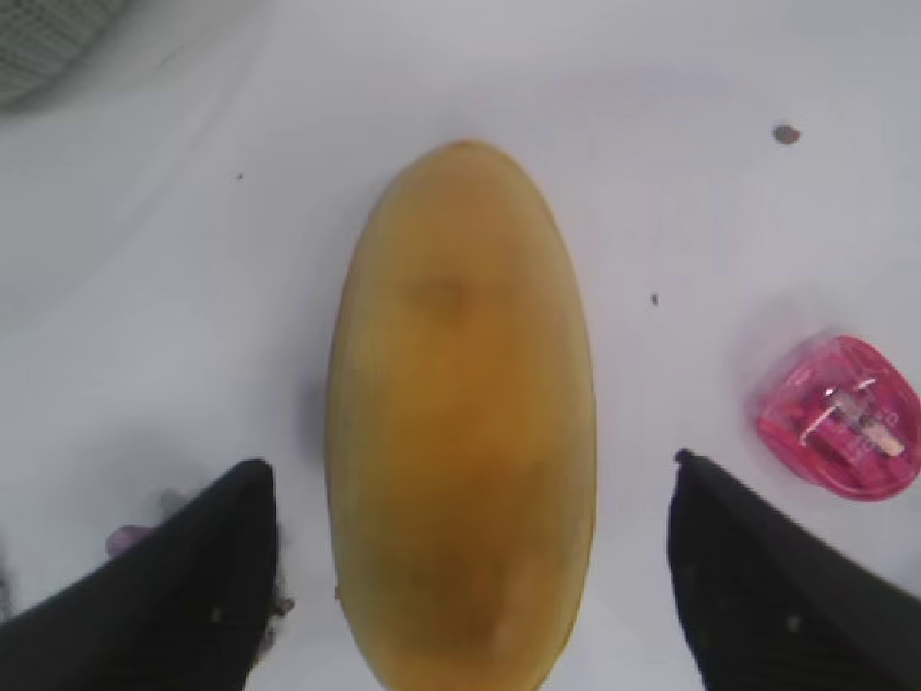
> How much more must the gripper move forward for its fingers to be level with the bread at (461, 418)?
0.013 metres
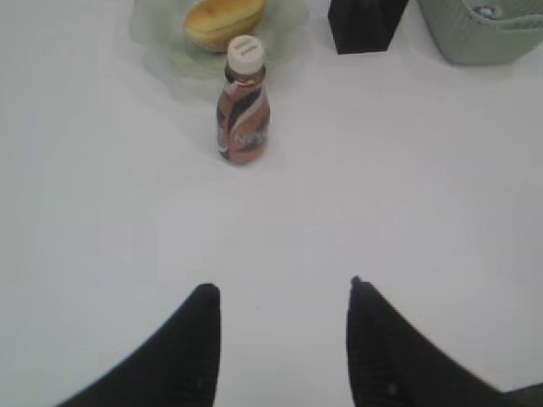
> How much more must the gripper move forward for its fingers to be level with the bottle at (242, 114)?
0.347 metres
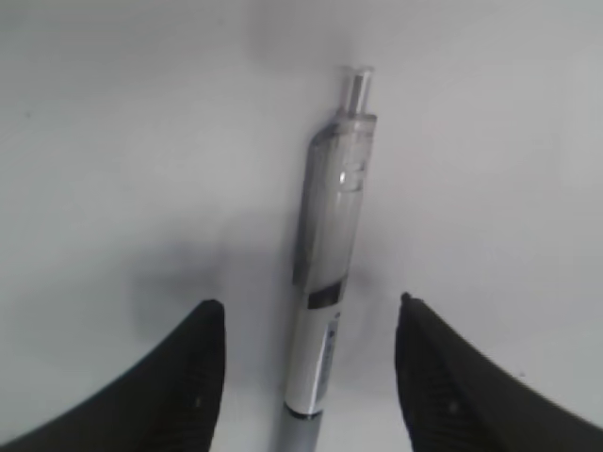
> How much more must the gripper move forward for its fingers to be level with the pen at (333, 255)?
0.006 metres
